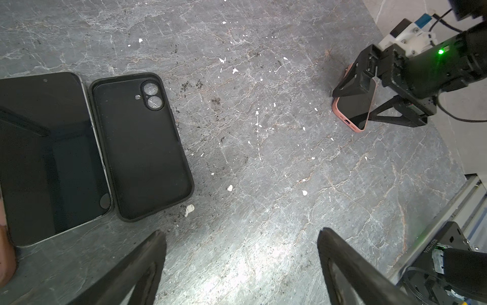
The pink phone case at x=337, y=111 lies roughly 0.302 metres from the fingertips.
